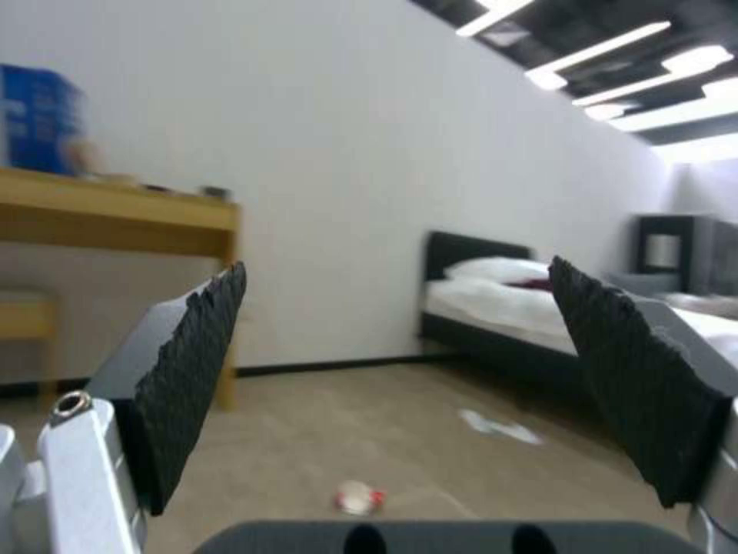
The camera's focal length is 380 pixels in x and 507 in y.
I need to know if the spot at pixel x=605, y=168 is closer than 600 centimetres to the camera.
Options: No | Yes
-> Yes
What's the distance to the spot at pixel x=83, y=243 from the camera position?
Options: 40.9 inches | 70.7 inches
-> 70.7 inches
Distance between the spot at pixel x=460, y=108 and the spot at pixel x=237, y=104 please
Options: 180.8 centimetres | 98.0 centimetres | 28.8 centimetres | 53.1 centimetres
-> 180.8 centimetres
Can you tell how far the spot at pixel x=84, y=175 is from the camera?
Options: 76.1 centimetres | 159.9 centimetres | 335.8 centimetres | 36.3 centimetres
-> 159.9 centimetres
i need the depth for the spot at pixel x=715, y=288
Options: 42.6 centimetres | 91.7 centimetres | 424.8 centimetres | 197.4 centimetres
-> 424.8 centimetres
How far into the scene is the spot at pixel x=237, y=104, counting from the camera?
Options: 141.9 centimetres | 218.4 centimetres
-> 218.4 centimetres
